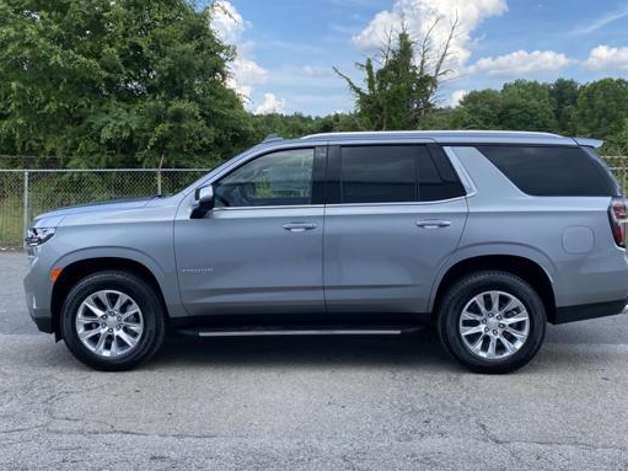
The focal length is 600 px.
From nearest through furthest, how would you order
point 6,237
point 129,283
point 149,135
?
point 129,283
point 6,237
point 149,135

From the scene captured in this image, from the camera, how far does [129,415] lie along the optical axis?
4203 mm

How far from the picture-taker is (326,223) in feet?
16.2

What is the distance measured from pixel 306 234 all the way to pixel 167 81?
15325mm

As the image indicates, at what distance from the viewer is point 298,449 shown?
3.68 meters

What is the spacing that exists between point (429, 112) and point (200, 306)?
48.5 ft

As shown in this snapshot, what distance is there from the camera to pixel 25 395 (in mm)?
4563

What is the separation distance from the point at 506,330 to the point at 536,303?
32 cm

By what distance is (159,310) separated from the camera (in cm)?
500

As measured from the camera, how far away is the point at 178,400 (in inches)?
176

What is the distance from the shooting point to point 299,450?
3663 mm

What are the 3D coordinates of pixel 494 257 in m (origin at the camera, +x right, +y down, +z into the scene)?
(1.51, 0.18, 5.01)

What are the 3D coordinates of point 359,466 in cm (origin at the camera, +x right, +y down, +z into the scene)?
(26, 133, 346)

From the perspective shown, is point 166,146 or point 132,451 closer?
point 132,451

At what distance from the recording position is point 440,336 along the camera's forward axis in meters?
4.98

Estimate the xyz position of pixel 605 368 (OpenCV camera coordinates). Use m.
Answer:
(2.51, 1.14, 5.19)

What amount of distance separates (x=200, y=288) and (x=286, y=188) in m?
1.10

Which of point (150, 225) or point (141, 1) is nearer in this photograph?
point (150, 225)

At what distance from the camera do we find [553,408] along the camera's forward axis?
429 cm

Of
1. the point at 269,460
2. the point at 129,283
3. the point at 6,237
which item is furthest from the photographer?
the point at 6,237

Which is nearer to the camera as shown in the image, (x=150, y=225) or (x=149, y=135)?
(x=150, y=225)

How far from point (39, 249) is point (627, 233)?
4907mm

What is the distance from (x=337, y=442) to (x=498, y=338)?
1850 millimetres
